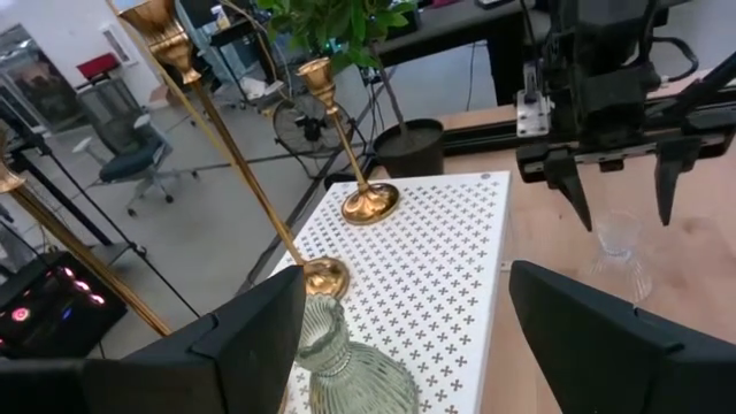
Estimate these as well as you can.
So how far away from us is the green holder near column 344, row 370 in this picture?
Options: 20.1 cm | 32.0 cm | 80.8 cm | 50.8 cm
20.1 cm
To get my fingers lined up with the green holder near column 344, row 370, which way and how far do I move sideways?
Options: right by 2.5 cm | left by 2.5 cm
left by 2.5 cm
What vertical jog, in the gripper's frame, puts the fingertips in line with the green holder near column 344, row 370?
Options: down by 9.5 cm | up by 9.5 cm
down by 9.5 cm
